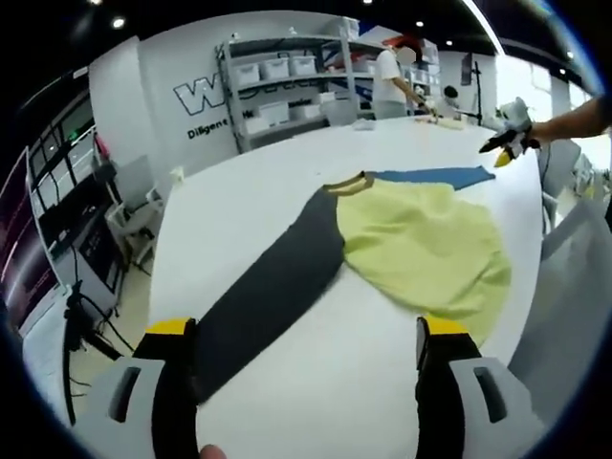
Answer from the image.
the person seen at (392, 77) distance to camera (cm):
114.1
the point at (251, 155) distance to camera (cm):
92.2
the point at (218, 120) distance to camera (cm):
211.1
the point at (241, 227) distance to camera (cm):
40.9
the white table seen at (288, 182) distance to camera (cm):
55.4
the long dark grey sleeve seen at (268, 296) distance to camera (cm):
25.6
